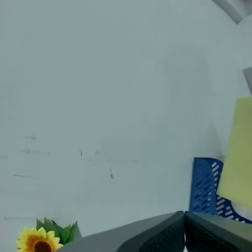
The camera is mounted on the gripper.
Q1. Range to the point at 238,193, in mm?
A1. Roughly 193 millimetres.

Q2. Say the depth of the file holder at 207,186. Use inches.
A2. The file holder at 207,186 sits about 12 inches away.

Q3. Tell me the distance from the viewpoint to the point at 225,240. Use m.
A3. 0.03 metres from the camera.

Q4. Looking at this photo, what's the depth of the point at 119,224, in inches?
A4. It's 13 inches away.

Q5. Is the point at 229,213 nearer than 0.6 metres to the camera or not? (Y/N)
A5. Y.

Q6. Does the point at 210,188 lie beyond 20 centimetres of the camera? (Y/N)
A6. Y.

